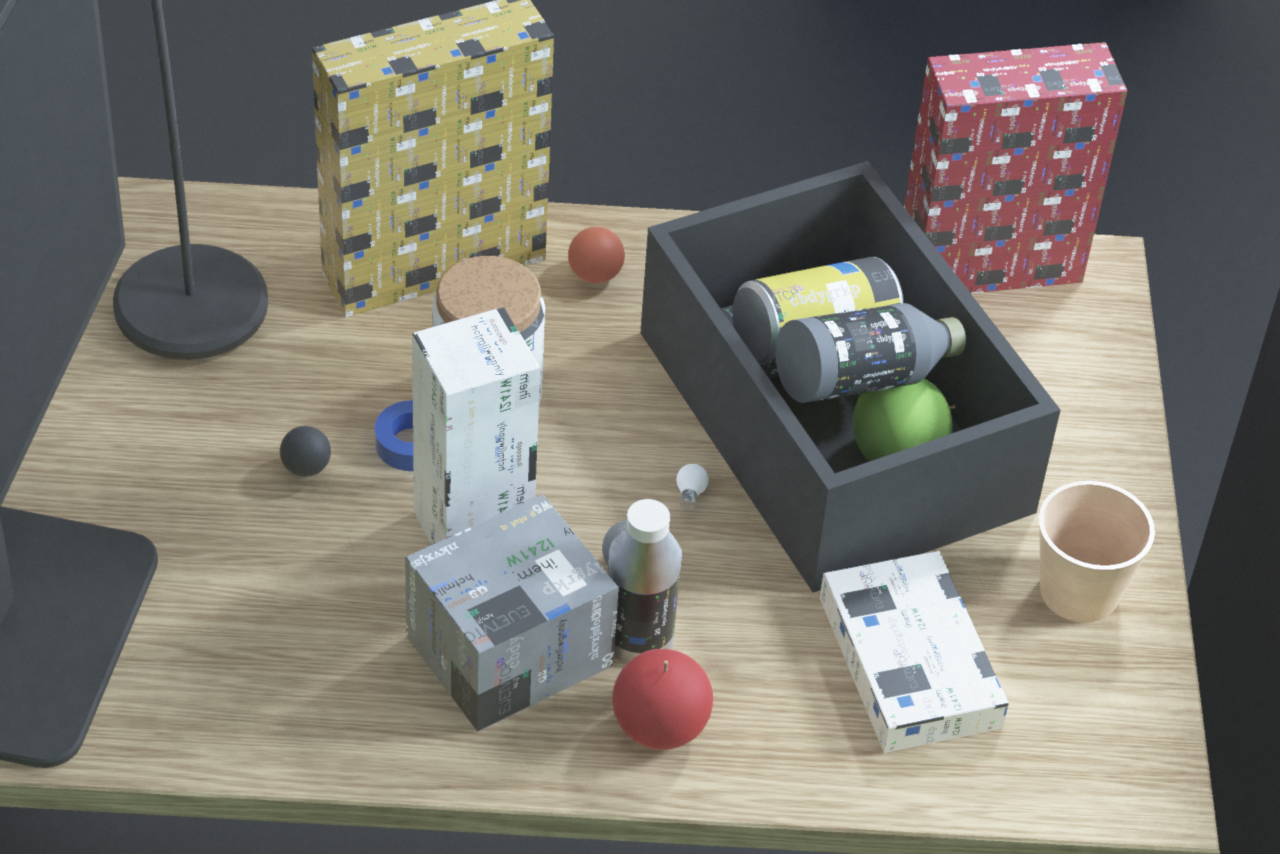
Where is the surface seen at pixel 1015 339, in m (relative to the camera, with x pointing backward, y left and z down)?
(-2.375, -0.311, -0.073)

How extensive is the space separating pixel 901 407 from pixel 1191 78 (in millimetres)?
1746

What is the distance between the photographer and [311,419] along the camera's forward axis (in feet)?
7.464

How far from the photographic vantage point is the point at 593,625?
2.070 metres

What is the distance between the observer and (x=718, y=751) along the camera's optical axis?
6.815ft

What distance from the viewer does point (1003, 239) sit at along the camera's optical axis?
2366mm

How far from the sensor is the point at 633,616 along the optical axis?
208.4 cm

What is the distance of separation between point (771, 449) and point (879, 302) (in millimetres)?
158

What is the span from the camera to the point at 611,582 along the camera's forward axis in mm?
2057

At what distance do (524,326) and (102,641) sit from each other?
398mm

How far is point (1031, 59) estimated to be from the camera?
2285 millimetres

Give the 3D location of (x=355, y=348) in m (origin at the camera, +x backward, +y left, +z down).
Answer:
(-2.330, 0.231, -0.064)

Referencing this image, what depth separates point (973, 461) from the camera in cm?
215.4

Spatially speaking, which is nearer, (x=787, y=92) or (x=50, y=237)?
(x=50, y=237)

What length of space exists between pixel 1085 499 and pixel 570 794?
0.458 metres

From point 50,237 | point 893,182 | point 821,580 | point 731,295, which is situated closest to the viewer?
point 50,237

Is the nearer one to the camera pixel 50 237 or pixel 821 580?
pixel 50 237
